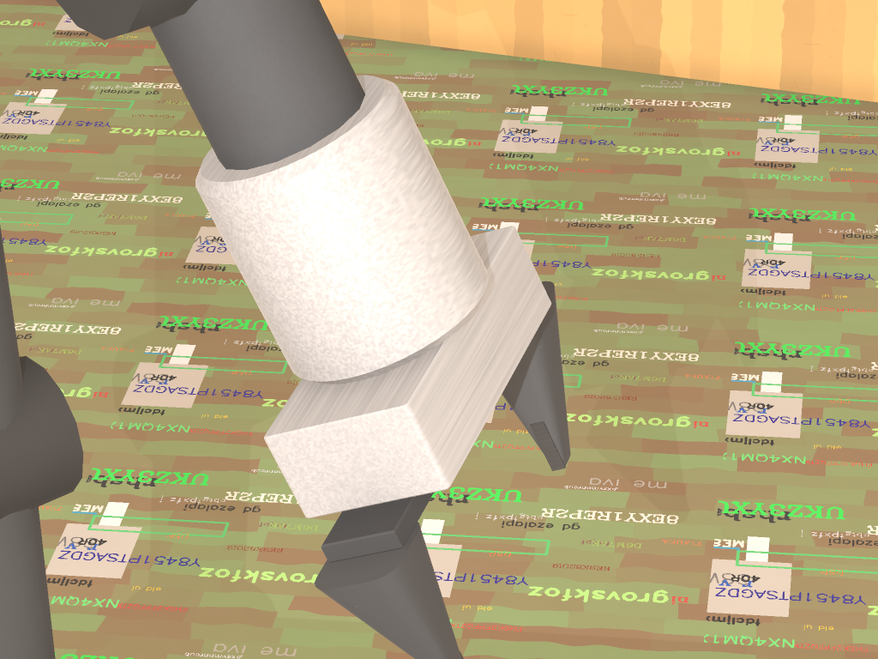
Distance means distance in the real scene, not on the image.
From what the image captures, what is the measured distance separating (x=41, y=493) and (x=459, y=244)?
36.7cm

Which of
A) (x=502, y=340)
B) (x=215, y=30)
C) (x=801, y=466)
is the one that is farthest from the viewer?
(x=801, y=466)

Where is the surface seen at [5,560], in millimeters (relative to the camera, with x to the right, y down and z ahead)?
(-168, 89, 1142)

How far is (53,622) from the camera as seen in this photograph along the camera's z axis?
101.55 inches

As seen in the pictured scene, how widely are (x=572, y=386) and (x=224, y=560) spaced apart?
0.44 metres

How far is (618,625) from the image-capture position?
2552 mm

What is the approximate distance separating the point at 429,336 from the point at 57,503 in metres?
1.98

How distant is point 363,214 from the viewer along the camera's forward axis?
0.79m

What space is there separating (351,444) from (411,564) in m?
0.04

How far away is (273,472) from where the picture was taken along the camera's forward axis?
2.78 metres

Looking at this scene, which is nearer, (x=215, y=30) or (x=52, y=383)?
(x=215, y=30)

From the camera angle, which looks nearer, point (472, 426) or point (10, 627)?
point (472, 426)

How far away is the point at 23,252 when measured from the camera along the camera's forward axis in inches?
125.38

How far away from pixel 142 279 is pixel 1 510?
2010 millimetres

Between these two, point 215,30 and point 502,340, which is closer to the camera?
point 215,30

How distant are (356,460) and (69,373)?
7.156 feet

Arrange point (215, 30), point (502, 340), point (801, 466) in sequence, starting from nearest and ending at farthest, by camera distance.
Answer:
point (215, 30) → point (502, 340) → point (801, 466)

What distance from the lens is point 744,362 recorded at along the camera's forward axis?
2.94 m

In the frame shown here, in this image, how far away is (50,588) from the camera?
2626 mm

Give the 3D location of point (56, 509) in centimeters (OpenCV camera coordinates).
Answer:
(-35.5, 16.7, 273.8)

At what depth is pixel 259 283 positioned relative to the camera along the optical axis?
0.81 metres

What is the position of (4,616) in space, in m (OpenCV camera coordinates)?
(-0.170, 0.112, 1.153)

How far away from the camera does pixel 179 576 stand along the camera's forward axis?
2637 mm
